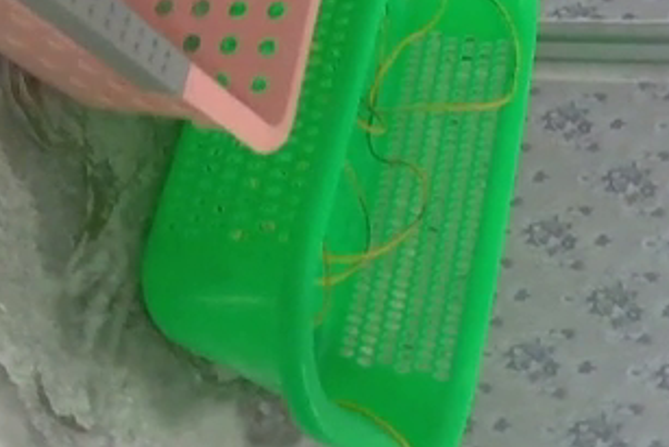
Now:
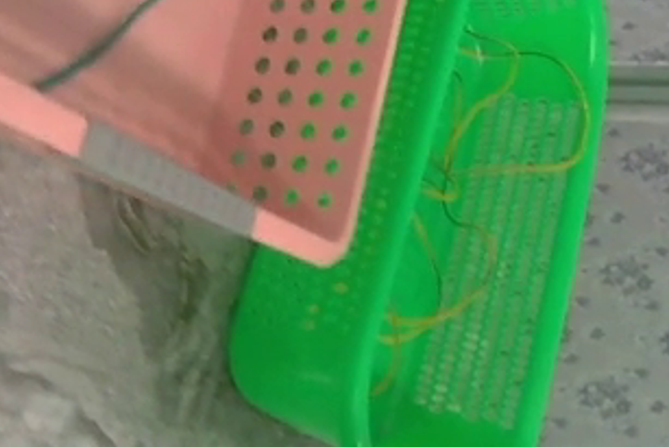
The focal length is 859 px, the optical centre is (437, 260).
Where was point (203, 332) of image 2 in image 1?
[112, 250]
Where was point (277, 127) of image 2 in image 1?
[201, 8]
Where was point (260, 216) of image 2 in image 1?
[193, 74]
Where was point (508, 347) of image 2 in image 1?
[441, 294]
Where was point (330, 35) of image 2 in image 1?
out of view
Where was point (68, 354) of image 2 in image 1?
out of view
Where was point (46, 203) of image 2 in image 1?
out of view
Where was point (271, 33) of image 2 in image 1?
out of view
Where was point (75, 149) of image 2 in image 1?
out of view
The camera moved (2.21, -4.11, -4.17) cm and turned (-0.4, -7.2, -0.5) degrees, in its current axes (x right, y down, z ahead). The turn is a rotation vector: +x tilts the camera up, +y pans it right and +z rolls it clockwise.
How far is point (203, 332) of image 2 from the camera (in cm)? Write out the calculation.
In image 1: (112, 250)
Lens distortion: small
Corrected for the turn = (112, 250) rotated by (0.4, 7.2, 0.5) degrees = (230, 242)
Shift in y = 242 - 332 = -90 px
Pixels from centre = 242 - 260 = -18 px
Depth = (focal length * move down - pixels from centre * move ahead) / shift = (859 * (-4.11) - (-18) * (-4.17)) / (-90) = (-3530.49 - 75.06) / (-90) = -3605.55 / (-90) = 40.1 cm
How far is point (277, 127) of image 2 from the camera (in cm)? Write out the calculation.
In image 1: (201, 8)
Lens distortion: small
Corrected for the turn = (201, 8) rotated by (0.4, 7.2, 0.5) degrees = (316, 7)
Shift in y = 7 - 127 = -120 px
Pixels from centre = 7 - 260 = -253 px
Depth = (focal length * move down - pixels from centre * move ahead) / shift = (859 * (-4.11) - (-253) * (-4.17)) / (-120) = (-3530.49 - 1055.01) / (-120) = -4585.5 / (-120) = 38.2 cm
